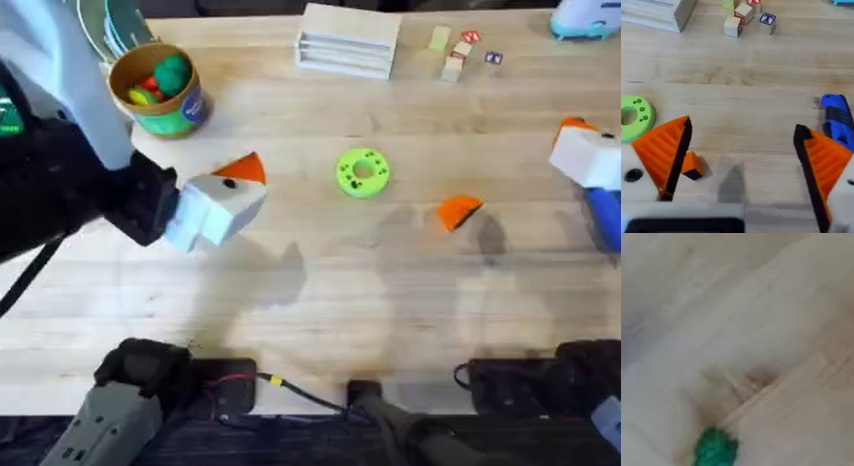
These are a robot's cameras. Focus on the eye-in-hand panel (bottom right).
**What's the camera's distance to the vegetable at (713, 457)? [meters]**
Approx. 0.43 m.

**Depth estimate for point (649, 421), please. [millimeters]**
Approx. 475 mm.

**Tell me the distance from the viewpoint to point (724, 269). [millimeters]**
Approx. 507 mm.

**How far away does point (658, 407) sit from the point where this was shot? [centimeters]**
Approx. 48 cm.

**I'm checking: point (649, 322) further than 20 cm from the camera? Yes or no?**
Yes.

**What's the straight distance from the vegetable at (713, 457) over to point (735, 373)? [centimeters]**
Approx. 8 cm.

